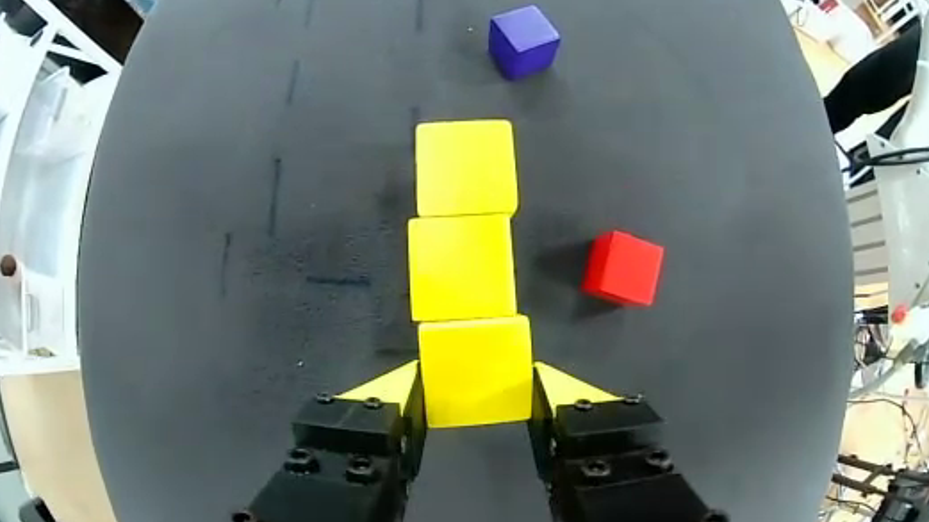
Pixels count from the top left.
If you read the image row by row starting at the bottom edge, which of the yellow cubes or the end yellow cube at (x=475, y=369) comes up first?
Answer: the end yellow cube
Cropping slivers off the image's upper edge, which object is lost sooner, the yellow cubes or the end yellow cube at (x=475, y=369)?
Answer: the yellow cubes
